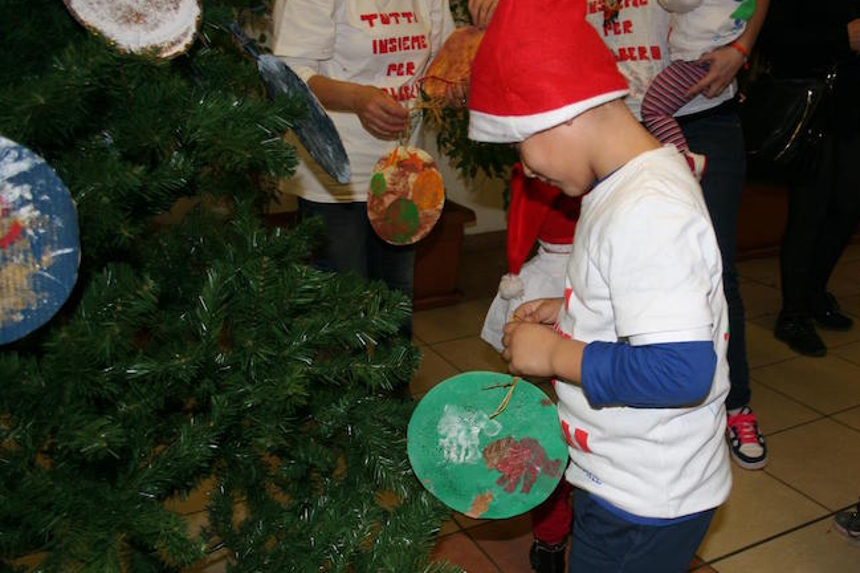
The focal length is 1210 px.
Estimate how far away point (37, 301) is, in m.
1.26
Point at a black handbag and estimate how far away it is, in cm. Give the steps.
Location: (783, 117)
Edges: (763, 165), (799, 78)
Span in pixels = √((799 - 763)² + (165 - 78)²) = 94 px
True span ≈ 19.1 cm
Depth = focal length · true span / span in pixels = 1210 · 19.1 / 94 = 245.9 cm
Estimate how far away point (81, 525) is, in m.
1.29
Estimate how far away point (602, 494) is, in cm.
148.3
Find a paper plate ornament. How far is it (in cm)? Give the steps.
Location: (486, 445)
Edges: (410, 419), (565, 468)
Span in pixels = √((565 - 410)² + (468 - 419)²) = 163 px
True span ≈ 20.3 cm
Depth = focal length · true span / span in pixels = 1210 · 20.3 / 163 = 150.7 cm
